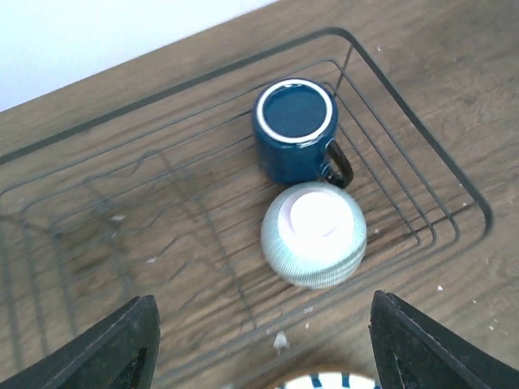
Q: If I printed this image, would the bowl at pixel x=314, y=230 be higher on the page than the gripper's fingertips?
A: Yes
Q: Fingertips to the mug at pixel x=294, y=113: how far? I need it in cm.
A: Approximately 23.6 cm
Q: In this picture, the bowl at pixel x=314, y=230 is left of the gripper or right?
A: Right
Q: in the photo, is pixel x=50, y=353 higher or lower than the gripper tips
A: Lower
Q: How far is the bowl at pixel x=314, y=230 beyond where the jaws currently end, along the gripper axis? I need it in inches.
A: Approximately 6.8 in
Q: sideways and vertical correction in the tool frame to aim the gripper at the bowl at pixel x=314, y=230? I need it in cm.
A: Right 4.5 cm and down 7.5 cm
